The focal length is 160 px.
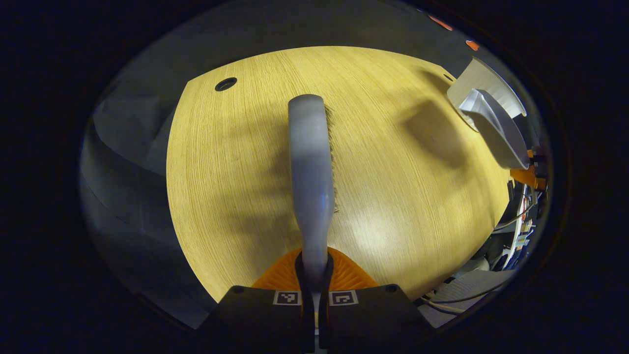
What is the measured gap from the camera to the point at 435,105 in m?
0.266

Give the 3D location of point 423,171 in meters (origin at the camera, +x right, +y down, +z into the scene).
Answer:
(0.193, -0.014, 0.226)

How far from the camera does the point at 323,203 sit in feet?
0.351

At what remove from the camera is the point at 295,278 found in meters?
0.086

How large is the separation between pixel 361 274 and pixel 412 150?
243 millimetres

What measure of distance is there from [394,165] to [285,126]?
191mm

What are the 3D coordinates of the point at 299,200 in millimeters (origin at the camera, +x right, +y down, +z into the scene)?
(-11, 18, 109)

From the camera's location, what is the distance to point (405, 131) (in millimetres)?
243

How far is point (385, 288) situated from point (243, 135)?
279mm

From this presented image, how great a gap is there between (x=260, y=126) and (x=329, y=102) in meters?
0.131

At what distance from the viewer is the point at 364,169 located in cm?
22.5

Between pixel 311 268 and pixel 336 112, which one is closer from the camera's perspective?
pixel 311 268

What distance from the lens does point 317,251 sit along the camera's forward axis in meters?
0.105

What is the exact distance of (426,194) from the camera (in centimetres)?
21.7

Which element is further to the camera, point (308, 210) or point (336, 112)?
point (336, 112)

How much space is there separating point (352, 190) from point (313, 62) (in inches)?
13.73

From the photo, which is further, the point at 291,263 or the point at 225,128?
the point at 225,128

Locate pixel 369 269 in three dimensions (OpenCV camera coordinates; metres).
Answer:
(0.084, 0.158, 0.191)

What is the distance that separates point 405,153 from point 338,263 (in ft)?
0.739

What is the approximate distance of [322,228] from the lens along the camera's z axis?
10.7 cm

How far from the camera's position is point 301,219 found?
10.9 centimetres
